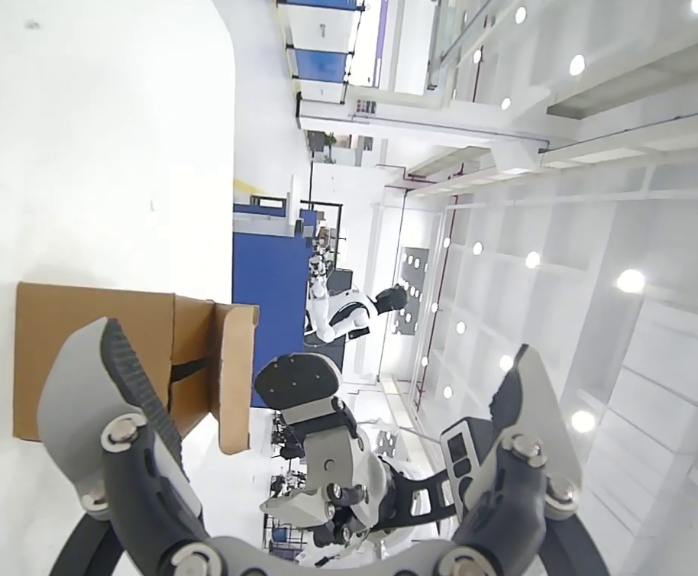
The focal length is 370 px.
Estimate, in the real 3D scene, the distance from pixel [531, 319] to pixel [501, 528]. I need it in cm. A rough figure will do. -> roughly 632 centimetres
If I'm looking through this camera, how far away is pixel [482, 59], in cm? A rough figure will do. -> 658 centimetres.
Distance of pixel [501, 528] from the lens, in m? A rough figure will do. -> 0.06 metres, roughly.
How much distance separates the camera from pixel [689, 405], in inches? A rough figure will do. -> 149 inches from the camera.
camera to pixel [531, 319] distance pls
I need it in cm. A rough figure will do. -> Roughly 573 centimetres.
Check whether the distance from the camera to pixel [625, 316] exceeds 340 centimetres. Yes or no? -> Yes
